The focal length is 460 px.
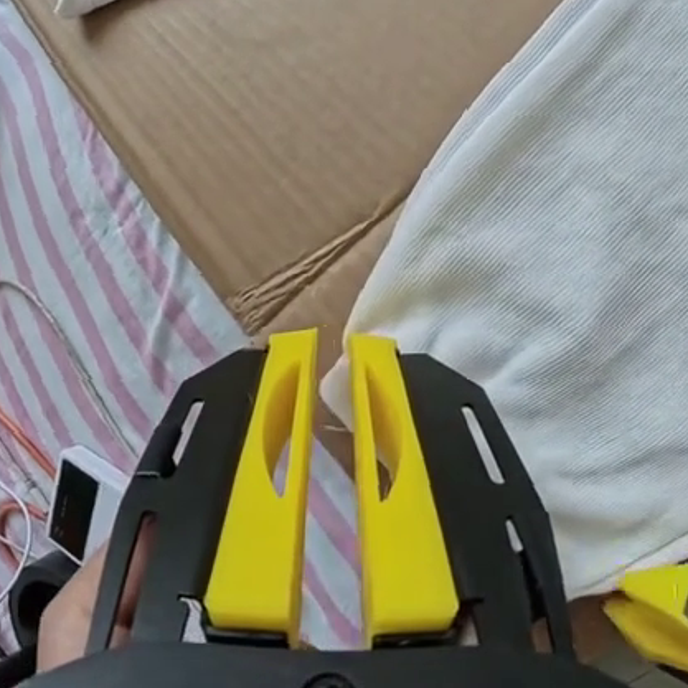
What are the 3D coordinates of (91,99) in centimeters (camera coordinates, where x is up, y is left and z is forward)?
(21.5, 21.9, 33.7)

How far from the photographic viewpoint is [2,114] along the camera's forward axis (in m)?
0.39

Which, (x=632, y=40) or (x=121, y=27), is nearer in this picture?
(x=632, y=40)

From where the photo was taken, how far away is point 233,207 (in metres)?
0.31

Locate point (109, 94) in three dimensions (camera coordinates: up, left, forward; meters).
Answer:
(0.212, 0.196, 0.330)

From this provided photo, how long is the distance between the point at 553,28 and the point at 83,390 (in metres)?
0.46

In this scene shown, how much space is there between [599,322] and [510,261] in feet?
0.20

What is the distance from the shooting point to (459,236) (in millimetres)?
253

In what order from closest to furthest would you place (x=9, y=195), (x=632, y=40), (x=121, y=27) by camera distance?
(x=632, y=40), (x=121, y=27), (x=9, y=195)

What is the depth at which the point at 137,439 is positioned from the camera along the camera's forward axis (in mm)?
370

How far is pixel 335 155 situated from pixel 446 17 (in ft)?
0.39

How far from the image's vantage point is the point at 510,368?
252 millimetres

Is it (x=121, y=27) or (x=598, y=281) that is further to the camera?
(x=121, y=27)

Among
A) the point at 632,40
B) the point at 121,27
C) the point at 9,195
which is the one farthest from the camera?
the point at 9,195

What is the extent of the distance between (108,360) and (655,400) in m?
0.41

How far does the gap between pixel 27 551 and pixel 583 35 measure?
631mm

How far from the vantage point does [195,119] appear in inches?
12.16

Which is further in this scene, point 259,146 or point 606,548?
point 259,146

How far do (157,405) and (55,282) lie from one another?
0.16 meters

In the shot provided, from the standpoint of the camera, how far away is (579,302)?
24.0cm

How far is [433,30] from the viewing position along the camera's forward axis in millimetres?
257

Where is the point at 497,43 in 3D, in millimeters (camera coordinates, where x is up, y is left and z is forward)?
(186, -98, 247)

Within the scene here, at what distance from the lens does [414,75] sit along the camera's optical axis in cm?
26.3
